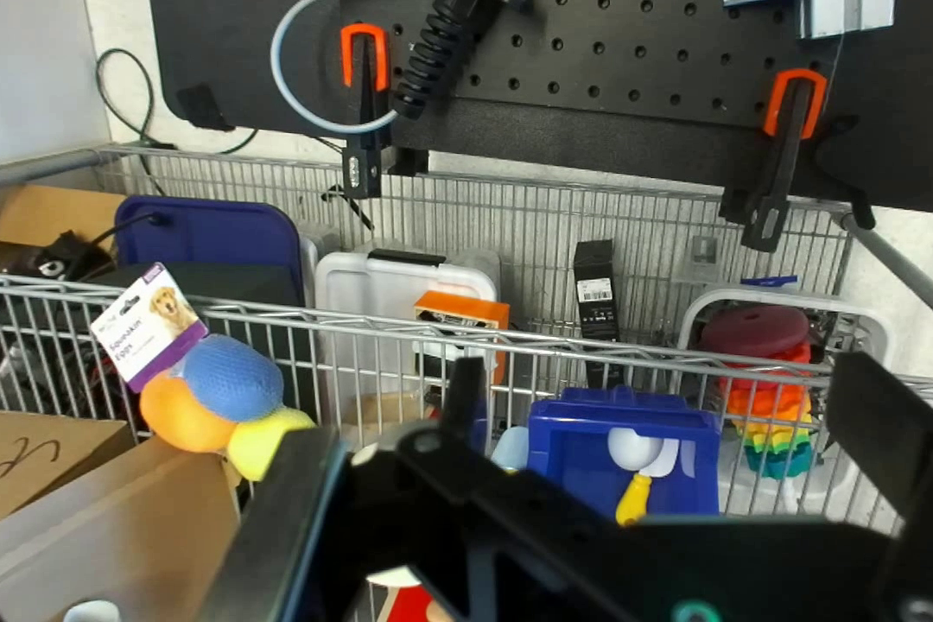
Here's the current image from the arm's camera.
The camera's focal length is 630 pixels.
**Question:** how long is the orange toy at pixel 187,426
Options: 4.5cm | 15.8cm | 8.4cm
**Answer:** 8.4cm

**Question:** If you measured straight from the yellow handle at pixel 633,502 to the orange toy at pixel 187,426 with a ruler, what would you get?
Options: 38.4cm | 91.6cm | 24.8cm | 59.3cm
**Answer:** 38.4cm

**Question:** What's the distance to the yellow handle at pixel 633,502 from the camera position?
Options: 53.8cm | 101.8cm
**Answer:** 53.8cm

